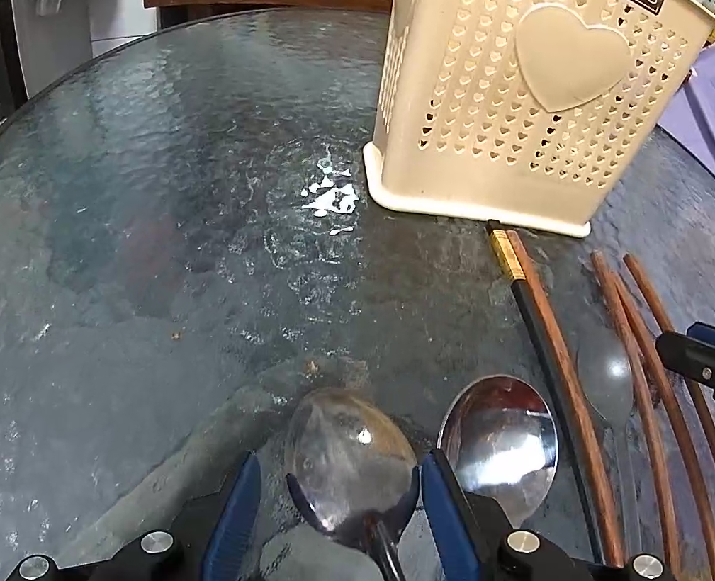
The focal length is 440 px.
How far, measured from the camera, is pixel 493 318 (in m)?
0.179

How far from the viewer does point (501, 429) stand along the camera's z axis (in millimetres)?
115

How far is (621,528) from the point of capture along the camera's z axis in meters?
0.121

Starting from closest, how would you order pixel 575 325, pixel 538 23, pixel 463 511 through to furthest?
pixel 463 511 → pixel 538 23 → pixel 575 325

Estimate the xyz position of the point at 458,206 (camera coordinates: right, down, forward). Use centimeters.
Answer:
(5.1, -4.3, 21.5)

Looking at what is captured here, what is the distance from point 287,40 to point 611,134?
333mm

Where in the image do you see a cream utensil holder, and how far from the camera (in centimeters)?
[528, 77], 15.6 centimeters

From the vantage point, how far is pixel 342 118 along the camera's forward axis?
0.275 m

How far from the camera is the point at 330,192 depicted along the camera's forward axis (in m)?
0.218

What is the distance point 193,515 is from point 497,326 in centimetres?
14.0

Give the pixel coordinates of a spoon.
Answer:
(348, 460)

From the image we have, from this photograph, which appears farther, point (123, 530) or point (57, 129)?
point (57, 129)

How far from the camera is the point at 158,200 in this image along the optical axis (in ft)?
0.648

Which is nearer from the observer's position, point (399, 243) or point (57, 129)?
point (399, 243)

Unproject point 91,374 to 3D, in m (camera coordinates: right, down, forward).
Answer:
(-0.096, 0.028, 0.133)

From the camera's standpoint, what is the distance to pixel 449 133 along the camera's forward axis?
0.183 m

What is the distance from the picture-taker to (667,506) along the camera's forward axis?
126mm

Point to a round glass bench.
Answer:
[117,240]

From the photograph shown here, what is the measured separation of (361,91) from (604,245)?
20.7 cm

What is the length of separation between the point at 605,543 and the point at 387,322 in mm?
120
